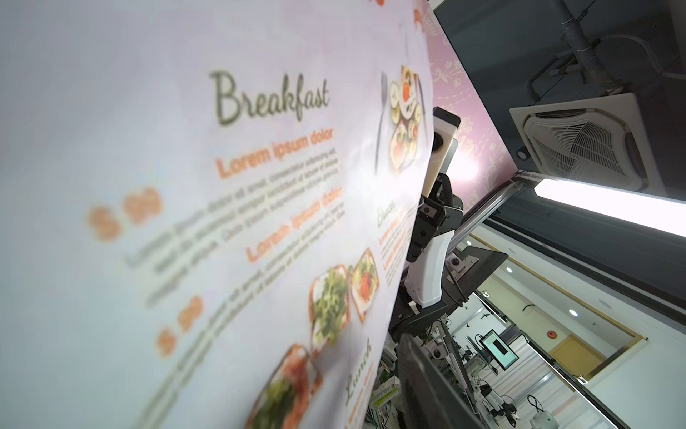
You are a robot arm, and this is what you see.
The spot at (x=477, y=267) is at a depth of 747 millimetres.
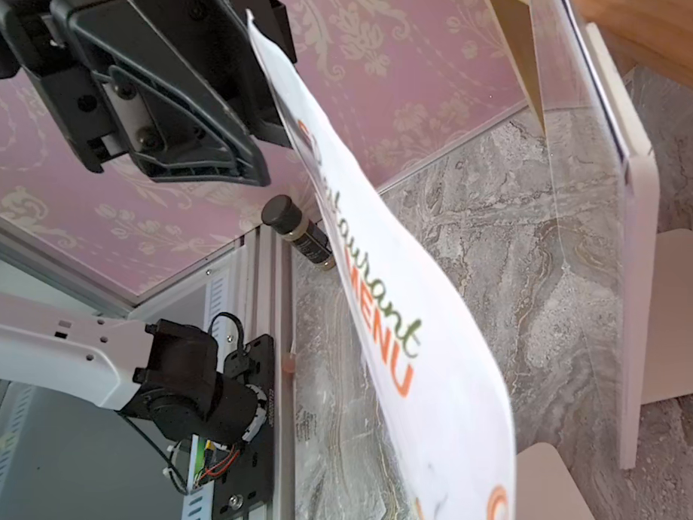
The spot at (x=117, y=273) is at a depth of 928 millimetres.
